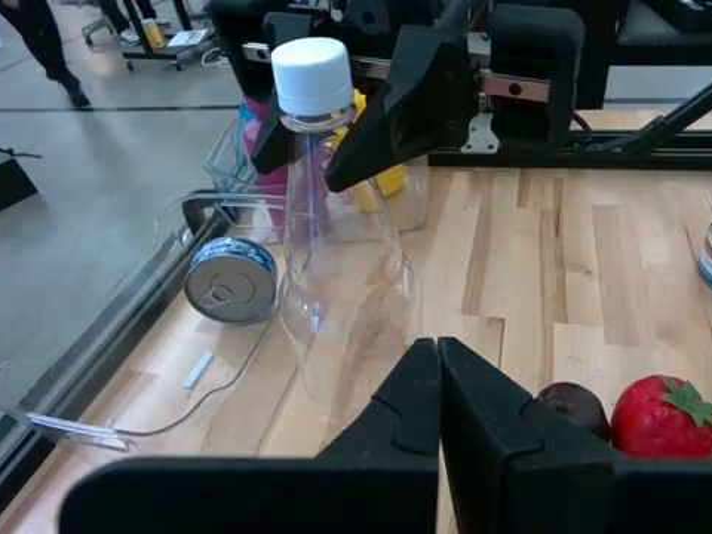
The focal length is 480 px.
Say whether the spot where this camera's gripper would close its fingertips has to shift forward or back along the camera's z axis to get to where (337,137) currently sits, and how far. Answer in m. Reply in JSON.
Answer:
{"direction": "forward", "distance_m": 0.092}

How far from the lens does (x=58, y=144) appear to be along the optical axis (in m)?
3.31

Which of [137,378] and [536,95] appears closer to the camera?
[536,95]

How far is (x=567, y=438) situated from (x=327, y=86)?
0.531ft

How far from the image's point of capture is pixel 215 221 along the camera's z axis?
62.6 cm

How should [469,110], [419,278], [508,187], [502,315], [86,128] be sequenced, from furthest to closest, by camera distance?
[86,128], [508,187], [419,278], [502,315], [469,110]

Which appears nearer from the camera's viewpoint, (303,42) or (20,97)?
(303,42)

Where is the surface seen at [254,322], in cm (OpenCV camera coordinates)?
(-10.2, 5.7, 49.9)

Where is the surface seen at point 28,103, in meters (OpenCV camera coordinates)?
(-2.593, -1.305, 4.019)

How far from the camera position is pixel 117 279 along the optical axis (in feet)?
6.83

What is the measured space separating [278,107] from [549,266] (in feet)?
1.20

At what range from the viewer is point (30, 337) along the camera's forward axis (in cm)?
189.8

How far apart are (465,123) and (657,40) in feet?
2.50

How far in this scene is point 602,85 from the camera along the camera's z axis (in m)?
0.84

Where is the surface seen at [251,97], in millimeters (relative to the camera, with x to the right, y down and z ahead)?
(-62, -101, 292)

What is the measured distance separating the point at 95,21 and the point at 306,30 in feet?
18.05

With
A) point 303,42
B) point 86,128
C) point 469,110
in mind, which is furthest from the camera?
point 86,128

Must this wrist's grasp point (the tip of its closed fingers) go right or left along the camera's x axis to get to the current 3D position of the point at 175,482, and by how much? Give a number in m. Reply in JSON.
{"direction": "left", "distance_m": 0.032}

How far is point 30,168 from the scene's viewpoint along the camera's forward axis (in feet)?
10.13

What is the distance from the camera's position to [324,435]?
38.6 centimetres

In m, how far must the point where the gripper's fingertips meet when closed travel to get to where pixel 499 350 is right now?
0.33

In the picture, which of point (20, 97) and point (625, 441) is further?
point (20, 97)

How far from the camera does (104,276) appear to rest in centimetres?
211.2

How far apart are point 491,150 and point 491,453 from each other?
0.63 m

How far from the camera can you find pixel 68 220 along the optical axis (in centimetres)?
252.8

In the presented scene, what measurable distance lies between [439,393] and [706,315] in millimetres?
446

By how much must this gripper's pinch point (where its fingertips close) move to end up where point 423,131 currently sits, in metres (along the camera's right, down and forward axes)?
(0.013, -0.084, 0.118)
